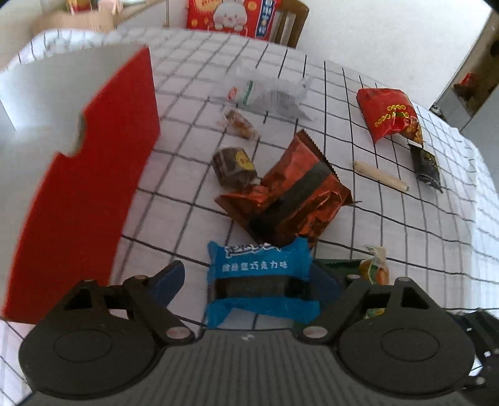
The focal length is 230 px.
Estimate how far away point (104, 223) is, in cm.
14.5
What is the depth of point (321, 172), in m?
0.175
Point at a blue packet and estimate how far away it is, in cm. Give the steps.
Pixel: (264, 278)
Edges: (260, 244), (263, 314)
Apparent size = sqrt((263 - 260)^2 + (314 - 244)^2) = 70 px
Real size: about 4.6 cm
Distance from the camera = focal length * real size / apparent size = 230 * 4.6 / 70 = 15.1 cm
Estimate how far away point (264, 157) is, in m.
0.235
